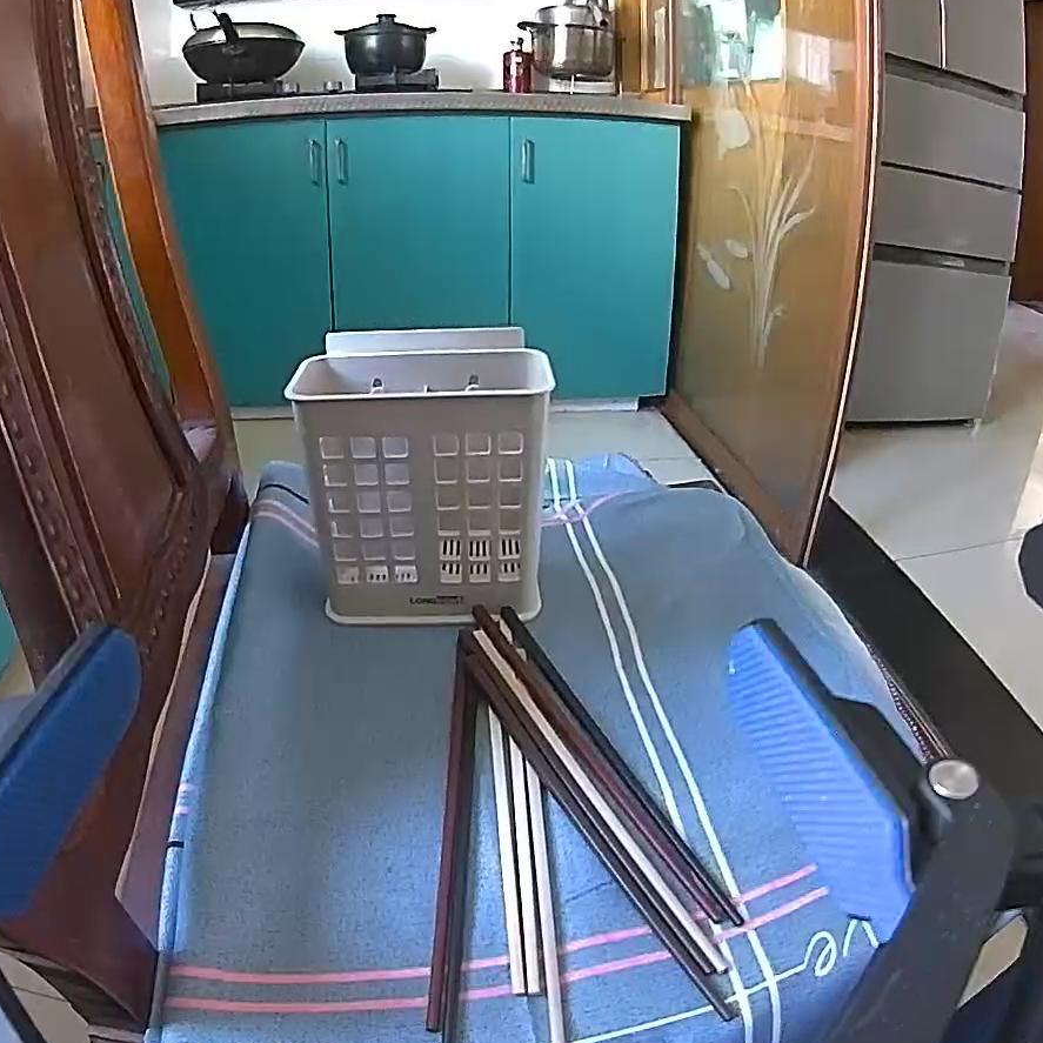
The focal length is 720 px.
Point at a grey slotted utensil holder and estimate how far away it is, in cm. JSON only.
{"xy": [422, 486], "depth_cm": 39.9}
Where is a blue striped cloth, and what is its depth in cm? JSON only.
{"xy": [332, 797], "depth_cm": 31.0}
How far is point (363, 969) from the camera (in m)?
0.224
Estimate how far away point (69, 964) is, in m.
0.162
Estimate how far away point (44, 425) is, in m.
0.252
